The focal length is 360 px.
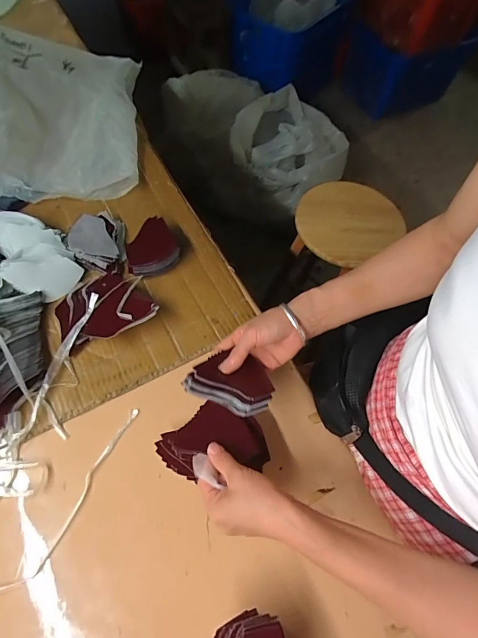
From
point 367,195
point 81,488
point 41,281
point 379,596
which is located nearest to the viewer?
point 379,596

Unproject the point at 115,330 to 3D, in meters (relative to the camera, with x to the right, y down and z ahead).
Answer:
(-0.177, 0.017, 0.519)

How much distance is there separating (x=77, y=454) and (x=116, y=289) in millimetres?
239

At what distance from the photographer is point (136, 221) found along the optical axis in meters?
0.673

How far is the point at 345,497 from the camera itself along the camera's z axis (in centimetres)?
46.2

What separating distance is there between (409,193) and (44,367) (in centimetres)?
197.4

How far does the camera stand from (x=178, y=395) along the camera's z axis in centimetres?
50.9

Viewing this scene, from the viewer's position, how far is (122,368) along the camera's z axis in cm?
53.1

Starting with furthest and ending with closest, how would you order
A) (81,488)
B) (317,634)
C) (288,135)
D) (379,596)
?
1. (288,135)
2. (81,488)
3. (317,634)
4. (379,596)

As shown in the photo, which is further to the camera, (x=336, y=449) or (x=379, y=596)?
(x=336, y=449)

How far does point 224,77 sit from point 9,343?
1650 mm

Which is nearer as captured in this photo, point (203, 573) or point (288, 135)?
point (203, 573)

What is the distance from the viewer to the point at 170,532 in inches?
17.32

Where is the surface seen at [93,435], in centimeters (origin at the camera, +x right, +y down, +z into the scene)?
(-19.7, 15.8, 49.1)

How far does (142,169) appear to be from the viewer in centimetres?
72.7

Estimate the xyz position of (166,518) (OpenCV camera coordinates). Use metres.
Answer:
(-0.089, 0.246, 0.447)

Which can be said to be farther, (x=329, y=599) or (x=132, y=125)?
(x=132, y=125)

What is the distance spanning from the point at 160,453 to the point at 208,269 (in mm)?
299

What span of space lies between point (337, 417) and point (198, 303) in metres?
0.270

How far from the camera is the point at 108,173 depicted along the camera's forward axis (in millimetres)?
688

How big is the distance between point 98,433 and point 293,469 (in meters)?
0.266

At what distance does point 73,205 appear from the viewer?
669mm

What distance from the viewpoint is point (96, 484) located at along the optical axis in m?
0.458
